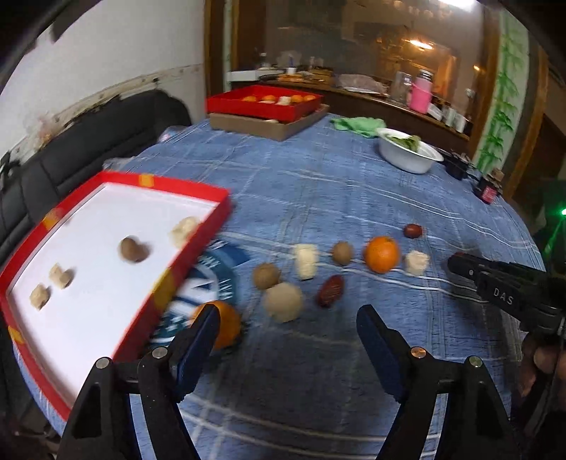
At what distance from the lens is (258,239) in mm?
214

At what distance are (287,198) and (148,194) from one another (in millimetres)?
193

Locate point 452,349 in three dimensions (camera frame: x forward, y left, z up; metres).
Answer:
(0.137, -0.151, -0.088)

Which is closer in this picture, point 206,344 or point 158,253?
point 206,344

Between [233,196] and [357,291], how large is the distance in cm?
18.4

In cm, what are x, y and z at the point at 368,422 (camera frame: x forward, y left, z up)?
(10.5, -5.7, -11.6)

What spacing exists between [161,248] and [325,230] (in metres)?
0.169

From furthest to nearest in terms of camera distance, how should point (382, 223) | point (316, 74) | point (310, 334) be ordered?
point (316, 74) > point (382, 223) > point (310, 334)

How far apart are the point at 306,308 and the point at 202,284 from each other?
8.9 cm

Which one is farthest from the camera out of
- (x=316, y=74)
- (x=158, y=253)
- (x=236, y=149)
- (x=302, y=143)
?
(x=316, y=74)

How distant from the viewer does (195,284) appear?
17.3cm

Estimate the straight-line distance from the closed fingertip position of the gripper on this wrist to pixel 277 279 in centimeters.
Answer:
4.1

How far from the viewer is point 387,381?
6.7cm

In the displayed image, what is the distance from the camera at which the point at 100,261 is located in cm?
16.6

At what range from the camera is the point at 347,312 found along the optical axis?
0.542 feet

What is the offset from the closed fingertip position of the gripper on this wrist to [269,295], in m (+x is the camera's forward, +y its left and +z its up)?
(0.024, 0.011, 0.003)

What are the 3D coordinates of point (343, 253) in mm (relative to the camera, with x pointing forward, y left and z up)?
(188, -52, -2)

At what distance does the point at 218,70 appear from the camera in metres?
1.002

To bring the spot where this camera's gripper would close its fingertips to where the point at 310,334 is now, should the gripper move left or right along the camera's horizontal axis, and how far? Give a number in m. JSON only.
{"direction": "right", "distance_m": 0.019}

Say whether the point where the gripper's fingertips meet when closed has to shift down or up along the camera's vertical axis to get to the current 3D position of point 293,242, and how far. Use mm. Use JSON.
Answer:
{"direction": "up", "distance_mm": 43}

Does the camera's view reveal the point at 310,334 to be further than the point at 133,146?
No

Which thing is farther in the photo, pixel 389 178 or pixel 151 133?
pixel 151 133

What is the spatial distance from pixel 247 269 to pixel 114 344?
0.439ft

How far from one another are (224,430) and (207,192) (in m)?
0.230

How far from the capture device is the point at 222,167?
315 millimetres

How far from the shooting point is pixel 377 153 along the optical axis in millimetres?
404

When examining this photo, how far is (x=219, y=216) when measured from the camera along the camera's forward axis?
212 millimetres
